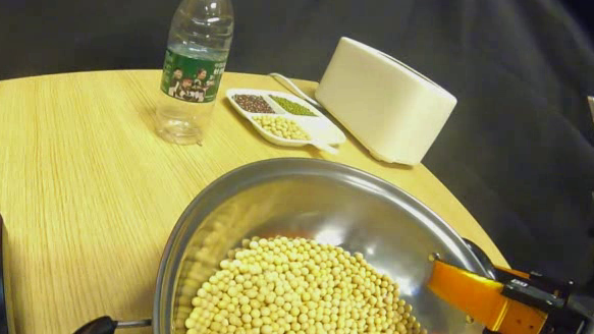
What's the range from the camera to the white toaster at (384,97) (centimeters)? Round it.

around 51 centimeters

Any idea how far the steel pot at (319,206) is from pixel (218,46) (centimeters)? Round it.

around 20 centimeters

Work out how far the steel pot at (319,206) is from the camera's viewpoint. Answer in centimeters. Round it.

around 28 centimeters

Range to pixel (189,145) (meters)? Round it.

around 0.37 meters

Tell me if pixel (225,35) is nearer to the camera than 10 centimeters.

nope

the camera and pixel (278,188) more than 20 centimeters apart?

yep

